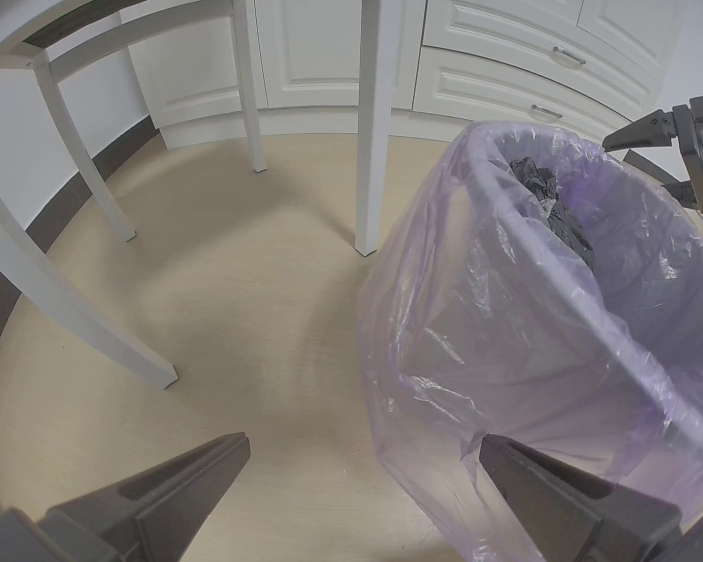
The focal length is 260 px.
the spot at pixel x=419, y=143 depth estimate: 69.6 cm
the spot at pixel x=538, y=261 distance from viewpoint: 6.4 cm
the spot at pixel x=341, y=294–the spot at pixel x=538, y=261 distance: 29.5 cm
the spot at pixel x=457, y=521 camera distance: 17.5 cm
lens-to-spot at pixel x=341, y=294 distance: 34.9 cm
z offset the spot at pixel x=351, y=293 from the spot at pixel x=345, y=482: 14.4 cm
dist the spot at pixel x=345, y=482 to the spot at pixel x=351, y=293: 23.1 cm
